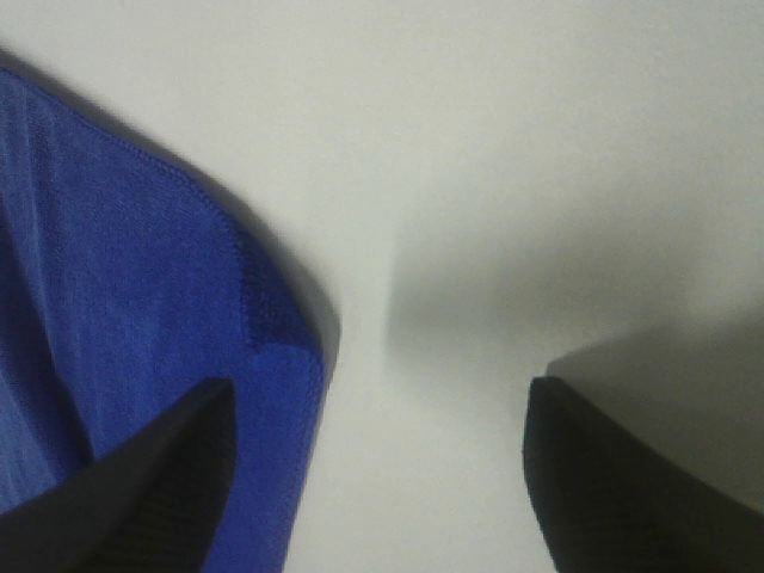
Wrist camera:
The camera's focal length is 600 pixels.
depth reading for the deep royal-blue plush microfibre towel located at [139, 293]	21.9 centimeters.
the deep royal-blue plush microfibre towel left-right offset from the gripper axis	Left: 8.7 centimeters.
